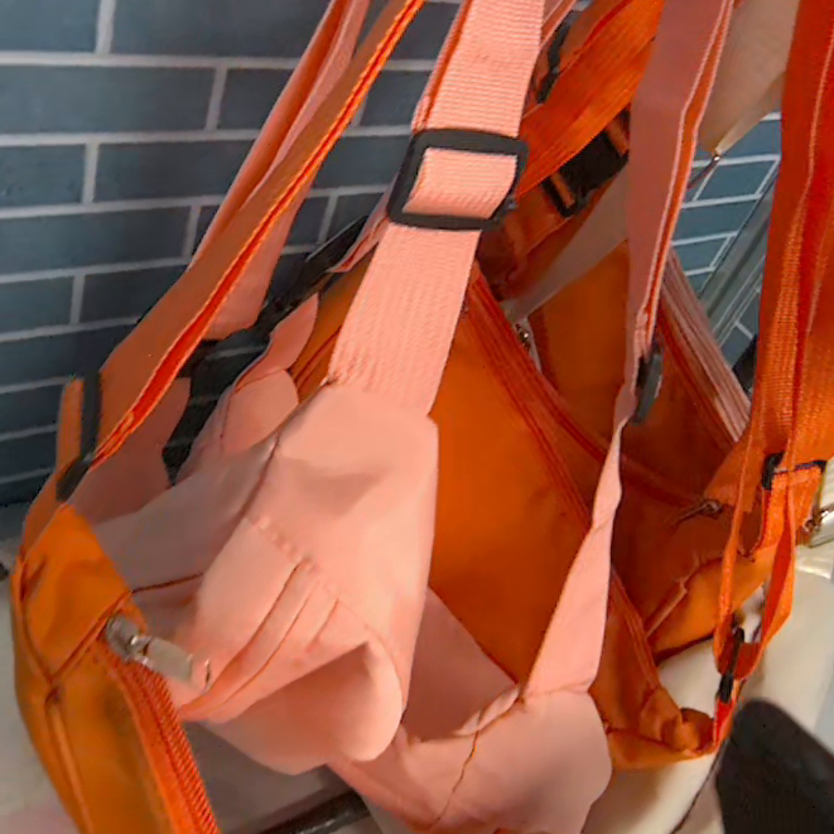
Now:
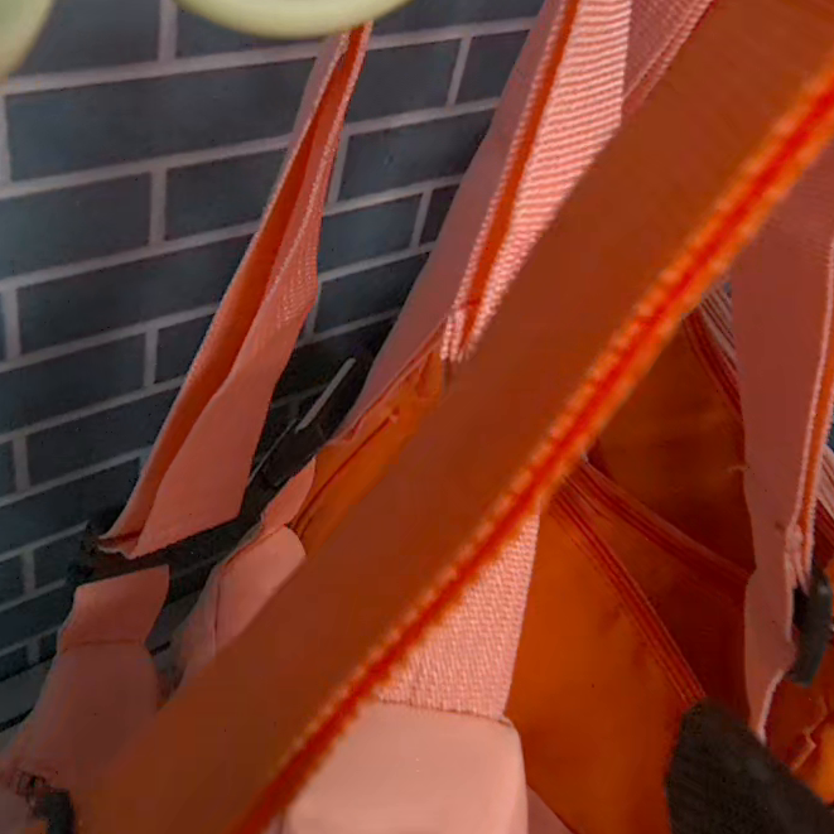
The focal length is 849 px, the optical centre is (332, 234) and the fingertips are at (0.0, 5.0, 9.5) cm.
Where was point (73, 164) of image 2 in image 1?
[158, 49]
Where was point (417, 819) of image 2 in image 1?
[364, 466]
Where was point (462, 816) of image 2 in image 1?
[396, 470]
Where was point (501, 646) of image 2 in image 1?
[430, 368]
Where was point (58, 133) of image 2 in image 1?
[151, 21]
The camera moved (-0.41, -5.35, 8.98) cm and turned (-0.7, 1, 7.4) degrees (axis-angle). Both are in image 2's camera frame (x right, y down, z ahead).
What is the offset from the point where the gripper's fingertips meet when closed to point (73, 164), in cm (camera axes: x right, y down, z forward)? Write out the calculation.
Same point in image 1: (158, 49)
Lens distortion: small, but non-square pixels can throw off triangulation
Depth by eye ≈ 32.6 cm
Right of the camera ≈ -9.9 cm
Down from the camera ≈ -2.5 cm
From the fingertips = (right, down, depth) − fingertips = (-9.9, -2.5, 32.6) − (0.0, 5.0, 9.5) = (-9.9, -7.5, 23.1) cm
Between the fingers? no
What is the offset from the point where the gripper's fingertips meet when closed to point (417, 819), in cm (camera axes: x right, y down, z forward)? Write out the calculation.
Same point in image 1: (364, 466)
Lens distortion: small
Without the rotation = (364, 466) rotated by (0.7, -1, -7.4) degrees = (378, 450)
Disparity in y = 450 − 819 = -369 px
Pixels from centre = 450 − 234 = 216 px
Depth = (focal length × move down − pixels from centre × move ahead) / disparity = (849 × (-5.35) − 216 × 8.98) / (-369) = (-4542.15 − 1939.68) / (-369) = -6481.83 / (-369) = 17.6 cm
Right of the camera ≈ 1.8 cm
Down from the camera ≈ 11.3 cm
From the fingertips = (right, down, depth) − fingertips = (1.8, 11.3, 17.6) − (0.0, 5.0, 9.5) = (1.8, 6.3, 8.1) cm
Between the fingers? no
